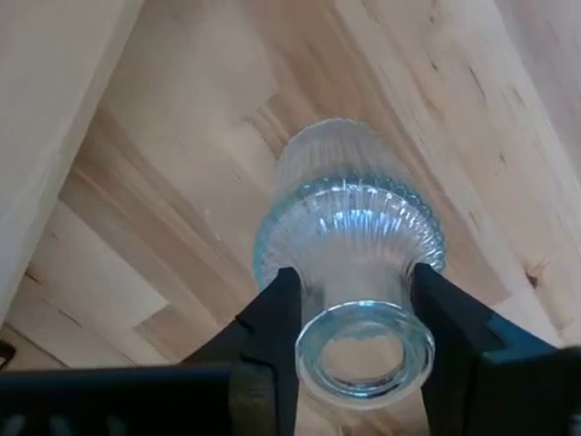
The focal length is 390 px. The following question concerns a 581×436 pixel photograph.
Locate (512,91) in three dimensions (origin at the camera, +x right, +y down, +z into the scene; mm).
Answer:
(104, -59, 177)

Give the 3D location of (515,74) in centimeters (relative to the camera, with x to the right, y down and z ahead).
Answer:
(10.3, -6.6, 17.3)

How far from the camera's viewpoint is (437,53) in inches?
6.74

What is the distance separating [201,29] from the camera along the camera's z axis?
6.82 inches

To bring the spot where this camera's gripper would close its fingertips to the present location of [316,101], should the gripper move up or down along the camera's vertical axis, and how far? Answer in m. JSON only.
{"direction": "up", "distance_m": 0.073}

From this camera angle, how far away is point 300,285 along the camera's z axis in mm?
96

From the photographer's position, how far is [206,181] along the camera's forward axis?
8.01 inches

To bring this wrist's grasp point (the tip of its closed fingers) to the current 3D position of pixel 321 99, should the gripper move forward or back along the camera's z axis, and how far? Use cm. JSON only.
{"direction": "forward", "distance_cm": 7.5}

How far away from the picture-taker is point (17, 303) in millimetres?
240

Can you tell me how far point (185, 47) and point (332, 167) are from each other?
0.10 metres

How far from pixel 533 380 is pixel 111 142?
198 millimetres

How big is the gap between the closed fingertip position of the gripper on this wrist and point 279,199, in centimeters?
3.3

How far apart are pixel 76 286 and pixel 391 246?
0.661ft

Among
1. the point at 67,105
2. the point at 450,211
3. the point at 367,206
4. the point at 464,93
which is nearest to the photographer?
the point at 367,206

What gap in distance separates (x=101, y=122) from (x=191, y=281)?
0.10m

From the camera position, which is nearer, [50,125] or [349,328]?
[349,328]

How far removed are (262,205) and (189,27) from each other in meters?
0.09

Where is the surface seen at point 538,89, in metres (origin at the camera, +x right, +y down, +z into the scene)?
(0.116, -0.060, 0.175)

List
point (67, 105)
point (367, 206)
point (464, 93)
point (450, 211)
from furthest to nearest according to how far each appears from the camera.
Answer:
point (450, 211) → point (464, 93) → point (67, 105) → point (367, 206)

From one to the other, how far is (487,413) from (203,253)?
18.0 cm

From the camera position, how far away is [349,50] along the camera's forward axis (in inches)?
6.82

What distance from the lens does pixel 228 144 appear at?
19.5cm

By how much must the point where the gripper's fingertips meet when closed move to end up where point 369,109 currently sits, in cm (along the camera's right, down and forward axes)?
(2.0, -6.9, 7.5)

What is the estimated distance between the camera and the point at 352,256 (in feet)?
0.33

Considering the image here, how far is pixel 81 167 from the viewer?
0.20 metres
